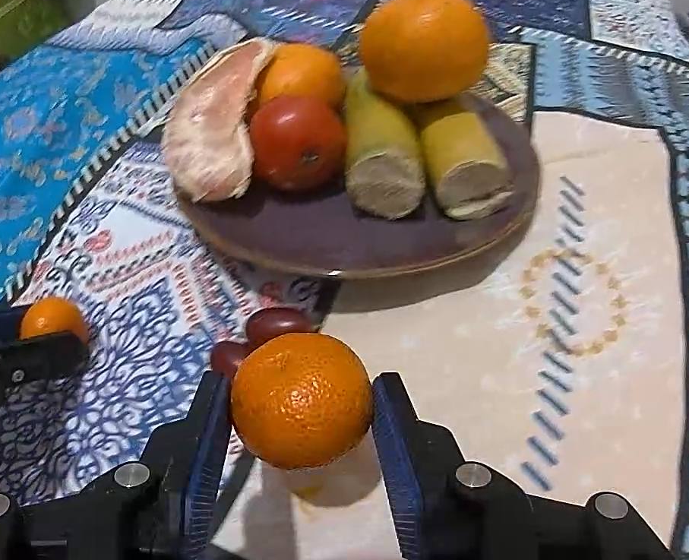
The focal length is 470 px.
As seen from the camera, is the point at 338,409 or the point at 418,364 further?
the point at 418,364

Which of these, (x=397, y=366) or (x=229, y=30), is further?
(x=229, y=30)

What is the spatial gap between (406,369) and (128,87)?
314 mm

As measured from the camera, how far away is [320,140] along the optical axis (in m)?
0.21

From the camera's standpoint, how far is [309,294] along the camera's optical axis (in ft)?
0.67

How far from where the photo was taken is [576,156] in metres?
0.24

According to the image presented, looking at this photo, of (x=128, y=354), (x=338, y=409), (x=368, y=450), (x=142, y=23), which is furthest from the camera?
(x=142, y=23)

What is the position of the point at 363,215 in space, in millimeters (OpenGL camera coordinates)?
(9, 31, -222)

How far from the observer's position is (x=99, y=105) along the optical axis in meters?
0.31

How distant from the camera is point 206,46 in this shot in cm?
33.2

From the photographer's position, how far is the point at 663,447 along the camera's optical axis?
0.15 m

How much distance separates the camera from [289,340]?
0.392 ft

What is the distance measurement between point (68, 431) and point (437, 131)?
21.5 centimetres

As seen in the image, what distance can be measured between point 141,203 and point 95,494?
206 mm

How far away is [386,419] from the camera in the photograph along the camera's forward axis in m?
0.10

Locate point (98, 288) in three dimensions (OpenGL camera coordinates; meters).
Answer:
(-0.125, -0.005, -0.216)

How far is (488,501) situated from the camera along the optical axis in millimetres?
71

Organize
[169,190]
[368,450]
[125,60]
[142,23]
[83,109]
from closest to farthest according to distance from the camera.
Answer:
[368,450] < [169,190] < [83,109] < [125,60] < [142,23]

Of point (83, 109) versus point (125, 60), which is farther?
point (125, 60)

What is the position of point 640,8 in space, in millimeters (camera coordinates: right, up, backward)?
(300, 261, -337)

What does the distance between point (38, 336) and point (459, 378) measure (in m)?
0.17

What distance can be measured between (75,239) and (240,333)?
120 mm

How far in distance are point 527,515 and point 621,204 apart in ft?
0.67
